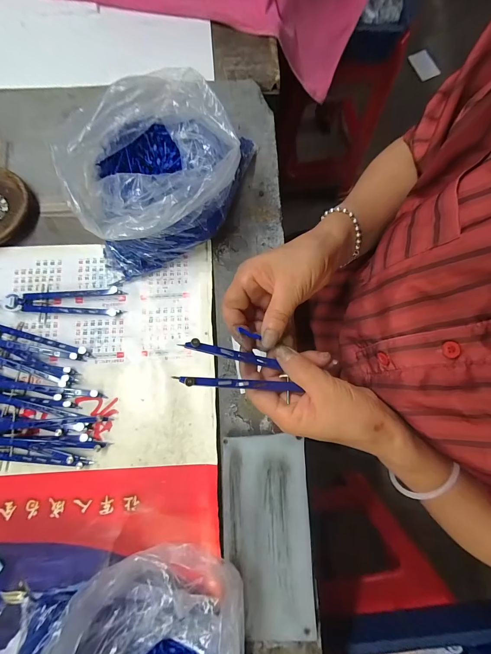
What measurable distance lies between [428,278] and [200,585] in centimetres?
33.3

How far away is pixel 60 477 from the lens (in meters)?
0.323

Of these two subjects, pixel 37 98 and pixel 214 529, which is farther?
pixel 37 98

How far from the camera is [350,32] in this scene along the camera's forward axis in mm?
528

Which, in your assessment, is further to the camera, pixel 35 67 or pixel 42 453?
pixel 35 67

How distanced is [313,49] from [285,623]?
84.9 cm

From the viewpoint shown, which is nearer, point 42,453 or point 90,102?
point 42,453

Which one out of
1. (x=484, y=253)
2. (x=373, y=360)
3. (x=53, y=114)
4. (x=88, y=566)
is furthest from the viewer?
(x=53, y=114)

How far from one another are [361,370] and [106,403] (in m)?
0.292

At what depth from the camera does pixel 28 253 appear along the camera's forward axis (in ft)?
1.205

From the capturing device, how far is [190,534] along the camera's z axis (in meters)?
0.313

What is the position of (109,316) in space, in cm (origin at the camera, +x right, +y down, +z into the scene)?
(-17.0, -1.3, 35.4)

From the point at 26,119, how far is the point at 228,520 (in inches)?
23.48

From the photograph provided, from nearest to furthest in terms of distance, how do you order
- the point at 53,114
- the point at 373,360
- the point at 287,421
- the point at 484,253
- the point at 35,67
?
the point at 484,253, the point at 287,421, the point at 373,360, the point at 53,114, the point at 35,67

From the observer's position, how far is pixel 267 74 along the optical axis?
0.429 meters

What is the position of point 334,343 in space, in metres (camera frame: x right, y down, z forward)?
(0.124, 0.023, 0.392)

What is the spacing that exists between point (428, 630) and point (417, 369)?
44.6 centimetres

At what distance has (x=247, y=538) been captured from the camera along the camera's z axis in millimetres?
305

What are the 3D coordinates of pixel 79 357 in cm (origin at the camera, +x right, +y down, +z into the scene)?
(-20.2, 3.8, 34.4)

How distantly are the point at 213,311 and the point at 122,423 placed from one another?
0.560 feet

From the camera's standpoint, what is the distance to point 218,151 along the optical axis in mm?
326

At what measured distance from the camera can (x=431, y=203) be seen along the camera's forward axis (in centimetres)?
21.7

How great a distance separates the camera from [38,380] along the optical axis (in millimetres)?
339
